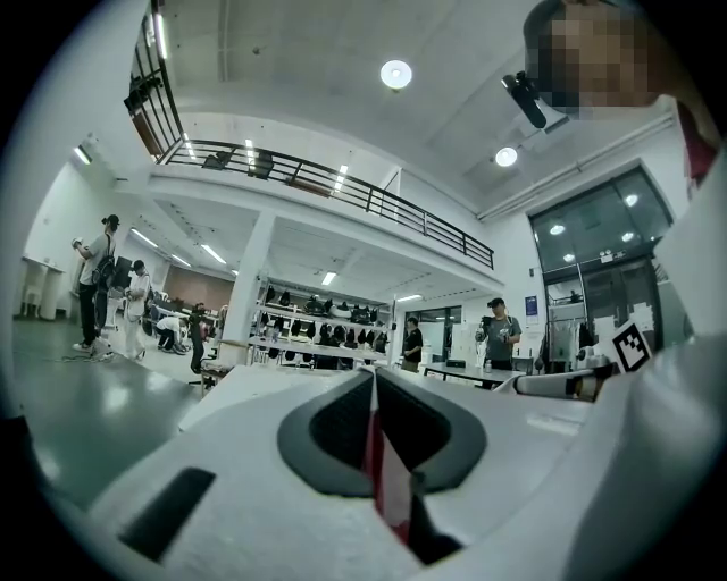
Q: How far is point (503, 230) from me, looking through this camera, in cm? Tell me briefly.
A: Point (503, 230) is at a depth of 395.0 centimetres.
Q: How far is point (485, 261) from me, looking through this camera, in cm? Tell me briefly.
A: Point (485, 261) is at a depth of 413.4 centimetres.
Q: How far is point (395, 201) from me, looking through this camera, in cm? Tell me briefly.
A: Point (395, 201) is at a depth of 321.9 centimetres.
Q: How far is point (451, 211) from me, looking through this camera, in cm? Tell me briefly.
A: Point (451, 211) is at a depth of 392.8 centimetres.
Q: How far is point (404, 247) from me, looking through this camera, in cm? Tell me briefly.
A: Point (404, 247) is at a depth of 269.6 centimetres.
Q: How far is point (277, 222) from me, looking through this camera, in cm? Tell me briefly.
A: Point (277, 222) is at a depth of 217.0 centimetres.
